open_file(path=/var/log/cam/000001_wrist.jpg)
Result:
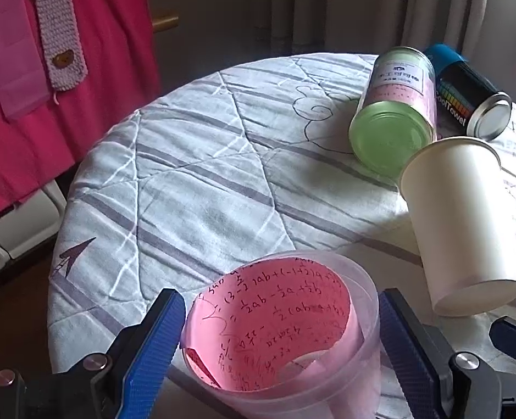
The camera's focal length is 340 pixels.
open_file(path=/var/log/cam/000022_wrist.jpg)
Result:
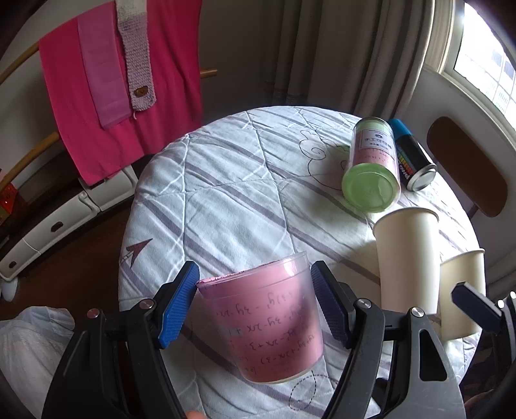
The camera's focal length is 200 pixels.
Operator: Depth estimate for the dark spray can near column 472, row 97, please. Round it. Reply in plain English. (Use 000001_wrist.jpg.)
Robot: It's roughly 0.26 m from the lens.
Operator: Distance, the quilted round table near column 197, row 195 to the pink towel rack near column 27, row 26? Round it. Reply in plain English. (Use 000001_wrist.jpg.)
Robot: Somewhere around 0.81 m.
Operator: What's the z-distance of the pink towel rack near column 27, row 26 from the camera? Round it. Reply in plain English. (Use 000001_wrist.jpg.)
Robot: It's about 0.62 m away.
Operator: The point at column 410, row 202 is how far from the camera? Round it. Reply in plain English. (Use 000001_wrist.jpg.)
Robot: 0.19 m from the camera.
